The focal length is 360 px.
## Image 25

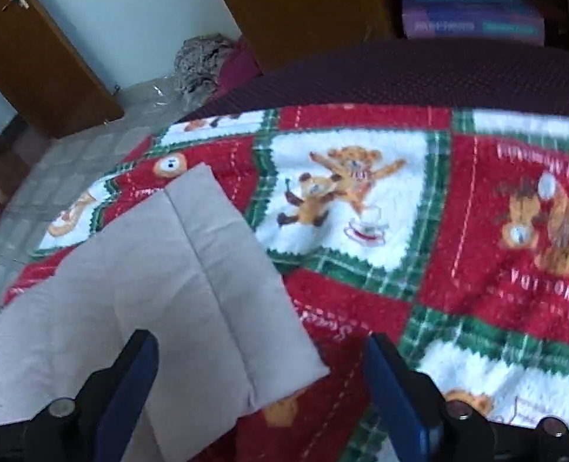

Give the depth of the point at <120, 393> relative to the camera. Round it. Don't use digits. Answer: Seven centimetres.
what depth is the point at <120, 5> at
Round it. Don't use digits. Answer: One hundred twenty-two centimetres.
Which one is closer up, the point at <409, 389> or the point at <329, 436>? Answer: The point at <409, 389>.
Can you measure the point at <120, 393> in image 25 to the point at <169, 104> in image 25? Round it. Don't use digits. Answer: One hundred seventy-four centimetres.
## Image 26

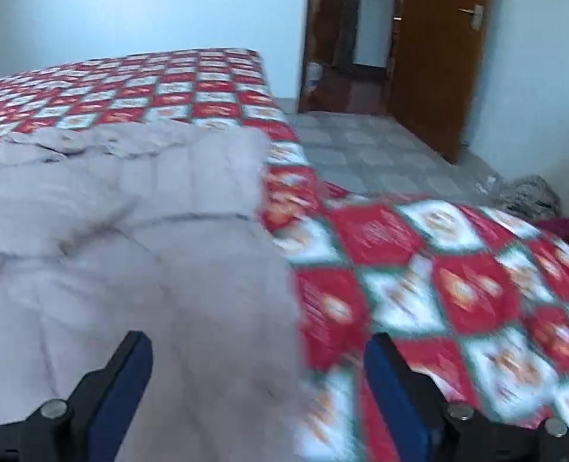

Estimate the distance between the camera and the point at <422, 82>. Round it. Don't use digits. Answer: Two hundred twenty-three centimetres.
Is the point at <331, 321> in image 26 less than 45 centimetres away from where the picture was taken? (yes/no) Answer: Yes.
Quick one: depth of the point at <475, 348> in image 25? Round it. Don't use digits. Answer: Thirteen centimetres.
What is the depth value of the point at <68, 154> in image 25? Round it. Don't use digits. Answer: One hundred eighty-four centimetres.
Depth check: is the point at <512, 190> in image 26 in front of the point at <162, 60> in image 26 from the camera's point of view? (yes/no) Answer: No.
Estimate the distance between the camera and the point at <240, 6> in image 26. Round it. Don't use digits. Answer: One hundred ninety-four centimetres.
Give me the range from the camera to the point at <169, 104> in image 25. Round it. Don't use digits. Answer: One hundred sixty centimetres.
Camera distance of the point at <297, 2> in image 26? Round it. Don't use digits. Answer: One hundred ninety-nine centimetres.
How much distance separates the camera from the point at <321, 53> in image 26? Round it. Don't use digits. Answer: Three hundred sixty-two centimetres.
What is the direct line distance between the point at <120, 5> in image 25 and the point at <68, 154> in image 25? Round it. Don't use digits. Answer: One hundred centimetres.
